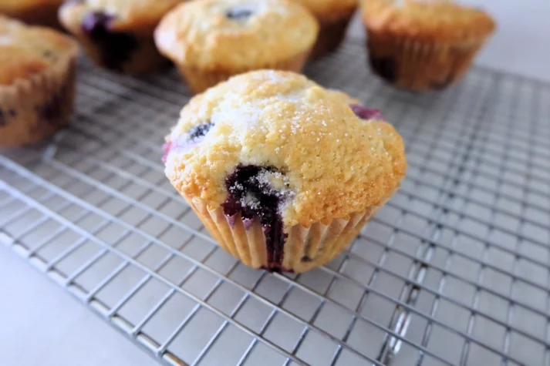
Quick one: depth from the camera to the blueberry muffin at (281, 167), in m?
0.173 m
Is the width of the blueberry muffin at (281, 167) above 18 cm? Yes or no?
no
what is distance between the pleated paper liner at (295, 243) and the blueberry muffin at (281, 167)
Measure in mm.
27 mm
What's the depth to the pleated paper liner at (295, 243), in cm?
18.4 cm
